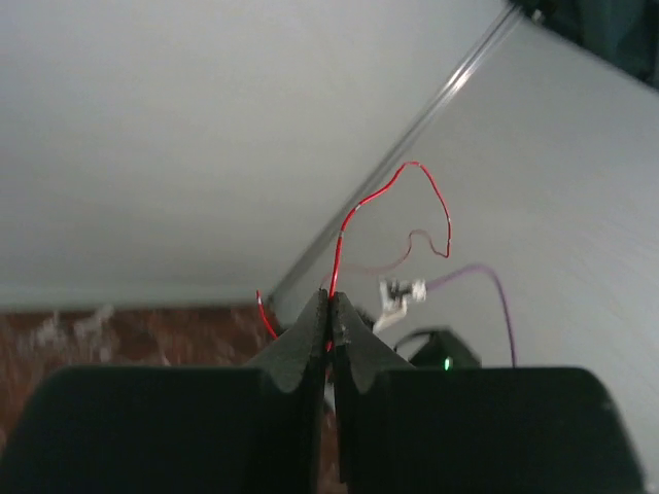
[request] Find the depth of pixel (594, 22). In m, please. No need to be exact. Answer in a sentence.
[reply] Along the camera's viewing axis, pixel (594, 22) is 3.35 m out.
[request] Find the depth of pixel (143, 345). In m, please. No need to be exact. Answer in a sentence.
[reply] Along the camera's viewing axis, pixel (143, 345) is 0.78 m out.
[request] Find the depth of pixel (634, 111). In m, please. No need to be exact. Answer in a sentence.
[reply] Along the camera's viewing axis, pixel (634, 111) is 0.73 m out.
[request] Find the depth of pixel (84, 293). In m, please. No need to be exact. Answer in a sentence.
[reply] Along the camera's viewing axis, pixel (84, 293) is 0.76 m out.
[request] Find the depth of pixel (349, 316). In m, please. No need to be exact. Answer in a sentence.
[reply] Along the camera's viewing axis, pixel (349, 316) is 0.11 m out.
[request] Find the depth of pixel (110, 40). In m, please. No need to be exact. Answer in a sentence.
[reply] Along the camera's viewing axis, pixel (110, 40) is 0.49 m out.
